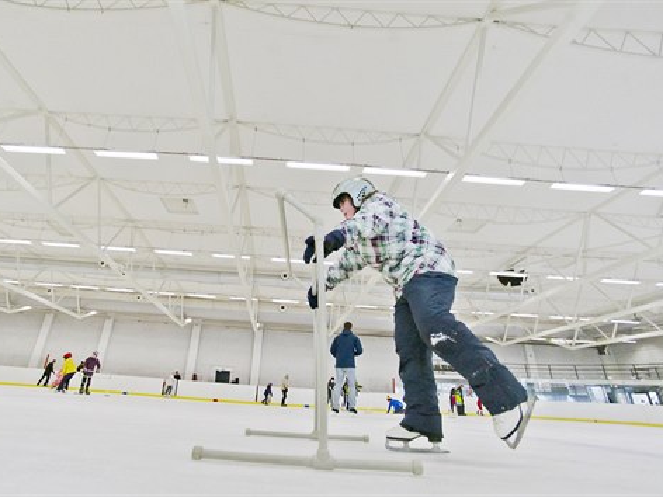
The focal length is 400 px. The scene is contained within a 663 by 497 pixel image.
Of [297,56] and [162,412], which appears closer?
[162,412]

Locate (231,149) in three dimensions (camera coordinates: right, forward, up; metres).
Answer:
(-2.27, 8.73, 2.22)

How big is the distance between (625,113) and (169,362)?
22271mm

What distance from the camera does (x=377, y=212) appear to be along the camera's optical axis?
7.36 feet

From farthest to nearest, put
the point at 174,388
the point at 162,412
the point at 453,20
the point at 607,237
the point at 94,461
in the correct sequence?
1. the point at 174,388
2. the point at 607,237
3. the point at 453,20
4. the point at 162,412
5. the point at 94,461

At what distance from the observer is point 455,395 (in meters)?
18.1

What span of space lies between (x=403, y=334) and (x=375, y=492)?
1.37 metres

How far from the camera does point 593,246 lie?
46.5 feet

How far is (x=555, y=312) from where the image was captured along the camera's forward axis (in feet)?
70.5

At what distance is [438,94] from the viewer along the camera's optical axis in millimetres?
7573

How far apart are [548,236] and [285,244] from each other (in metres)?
12.4

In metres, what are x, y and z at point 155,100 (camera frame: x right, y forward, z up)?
(-3.58, 7.73, 3.00)

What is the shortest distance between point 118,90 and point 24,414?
6.69m

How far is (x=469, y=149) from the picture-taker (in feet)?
22.3

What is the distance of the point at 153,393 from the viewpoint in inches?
743

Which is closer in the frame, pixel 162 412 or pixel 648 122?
pixel 162 412

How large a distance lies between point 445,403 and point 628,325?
38.8ft

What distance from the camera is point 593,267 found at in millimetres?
15688

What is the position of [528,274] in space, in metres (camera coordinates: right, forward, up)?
(7.49, 16.31, -1.00)

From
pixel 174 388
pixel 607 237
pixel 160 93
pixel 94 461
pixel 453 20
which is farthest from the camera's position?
pixel 174 388

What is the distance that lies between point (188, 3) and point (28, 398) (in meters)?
6.42

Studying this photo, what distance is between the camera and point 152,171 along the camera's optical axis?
10.0 m

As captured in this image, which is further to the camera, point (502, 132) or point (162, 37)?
point (502, 132)
